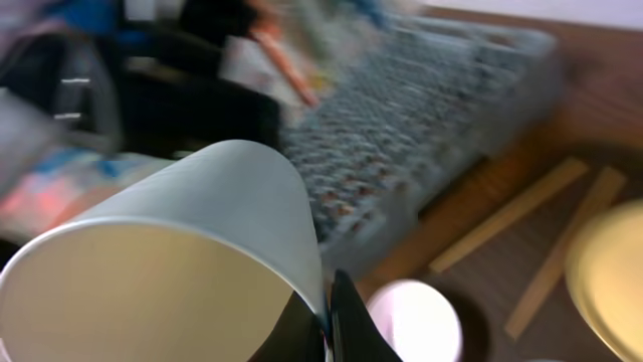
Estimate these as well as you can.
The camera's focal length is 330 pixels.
Seen from the camera, point (504, 264) lies at a depth of 16 inches.
The depth of point (363, 20) is 35 inches.
Between point (381, 61) and point (571, 22), the one that comes first in depth is point (571, 22).
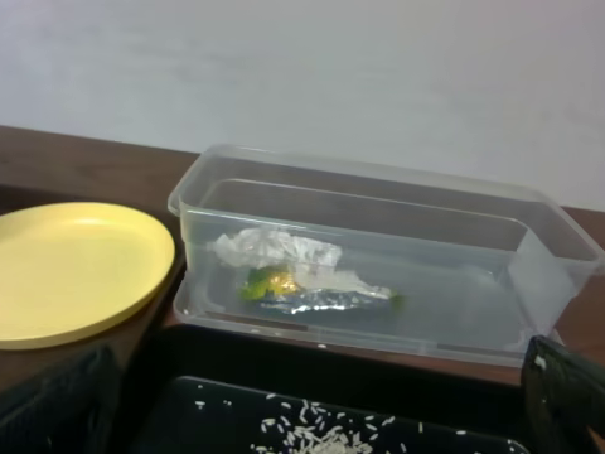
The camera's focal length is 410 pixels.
Seen from the camera, point (463, 141) lies at a depth of 22 inches.
The depth of point (218, 384) is 11 inches.
Between point (343, 260) and point (178, 144), the one that comes first in depth is point (343, 260).
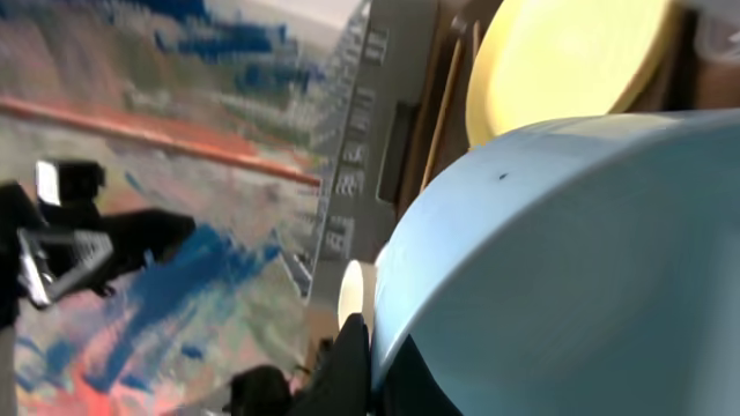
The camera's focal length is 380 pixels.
Seen from the camera, point (223, 261) lies at a depth of 40 inches.
The depth of point (397, 84) is 21 inches.
Between point (304, 246) and point (426, 43), the one that comes first in depth is point (426, 43).
